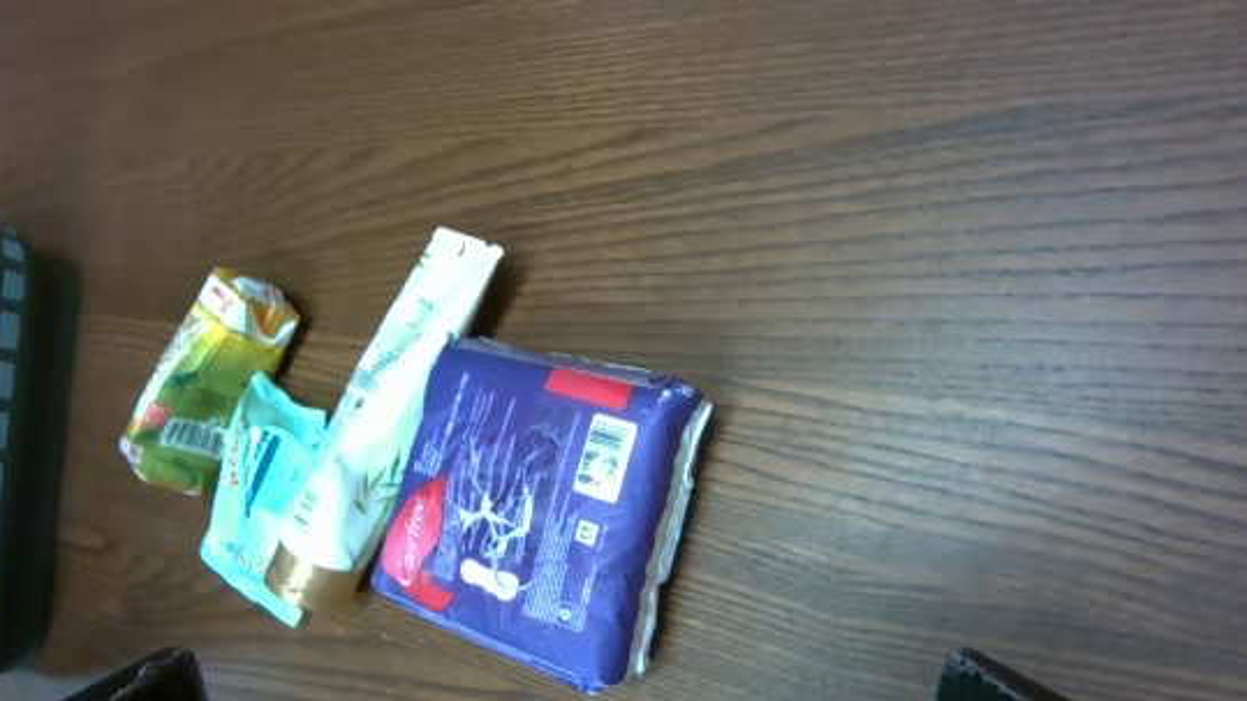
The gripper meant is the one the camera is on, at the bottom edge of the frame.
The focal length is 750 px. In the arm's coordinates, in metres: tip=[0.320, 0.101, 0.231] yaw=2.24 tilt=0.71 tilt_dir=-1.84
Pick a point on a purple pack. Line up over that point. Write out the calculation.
Purple pack: at (537, 519)
Going straight down, the gripper lands at: (831, 564)
Offset right in the image ≈ -0.106 m
Offset up in the image ≈ 0.018 m
Image right, in the arm's axes = (cos(yaw), sin(yaw)) = (cos(2.24), sin(2.24)) = (-0.620, 0.784)
Image up, in the arm's axes = (-sin(yaw), cos(yaw)) = (-0.784, -0.620)
Move = offset right × image right + offset up × image up = -0.106 × (-0.620, 0.784) + 0.018 × (-0.784, -0.620) = (0.052, -0.094) m
Goal = tip + move = (0.320, 0.101) + (0.052, -0.094) = (0.372, 0.007) m
Distance to move = √(0.052² + (-0.094)²) = 0.107 m
Lined up to begin with (within 0.02 m)? 0.107 ≥ 0.02, so no
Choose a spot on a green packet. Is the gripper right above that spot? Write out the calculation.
Green packet: at (234, 334)
Going straight down, the gripper lands at: (831, 564)
Offset right in the image ≈ -0.319 m
Offset up in the image ≈ 0.119 m
Image right, in the arm's axes = (cos(yaw), sin(yaw)) = (cos(2.24), sin(2.24)) = (-0.620, 0.784)
Image up, in the arm's axes = (-sin(yaw), cos(yaw)) = (-0.784, -0.620)
Move = offset right × image right + offset up × image up = -0.319 × (-0.620, 0.784) + 0.119 × (-0.784, -0.620) = (0.104, -0.324) m
Goal = tip + move = (0.320, 0.101) + (0.104, -0.324) = (0.424, -0.223) m
Distance to move = √(0.104² + (-0.324)²) = 0.340 m
Lined up (within 0.02 m)? 0.340 ≥ 0.02, so no
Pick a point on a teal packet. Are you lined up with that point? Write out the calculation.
Teal packet: at (276, 431)
Going straight down, the gripper lands at: (831, 564)
Offset right in the image ≈ -0.296 m
Offset up in the image ≈ 0.064 m
Image right, in the arm's axes = (cos(yaw), sin(yaw)) = (cos(2.24), sin(2.24)) = (-0.620, 0.784)
Image up, in the arm's axes = (-sin(yaw), cos(yaw)) = (-0.784, -0.620)
Move = offset right × image right + offset up × image up = -0.296 × (-0.620, 0.784) + 0.064 × (-0.784, -0.620) = (0.133, -0.272) m
Goal = tip + move = (0.320, 0.101) + (0.133, -0.272) = (0.453, -0.171) m
Distance to move = √(0.133² + (-0.272)²) = 0.303 m
Lined up (within 0.02 m)? 0.303 ≥ 0.02, so no
